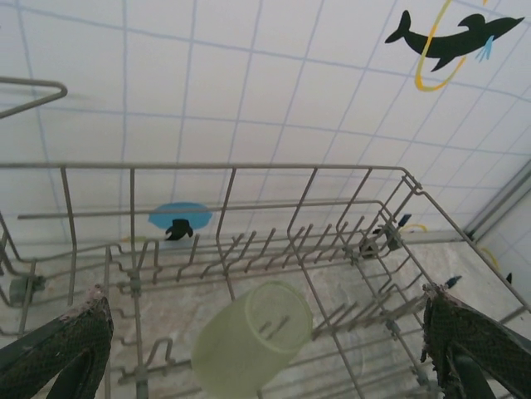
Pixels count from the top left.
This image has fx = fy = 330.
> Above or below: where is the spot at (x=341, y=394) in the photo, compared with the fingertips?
below
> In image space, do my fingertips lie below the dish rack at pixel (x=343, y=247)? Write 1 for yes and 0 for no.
1
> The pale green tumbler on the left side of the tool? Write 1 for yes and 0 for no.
1
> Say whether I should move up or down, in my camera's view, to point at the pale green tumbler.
down
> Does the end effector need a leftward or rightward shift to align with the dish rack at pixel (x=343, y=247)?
right
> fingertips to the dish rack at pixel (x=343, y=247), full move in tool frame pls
right: 12.1 cm; down: 22.4 cm; forward: 34.8 cm
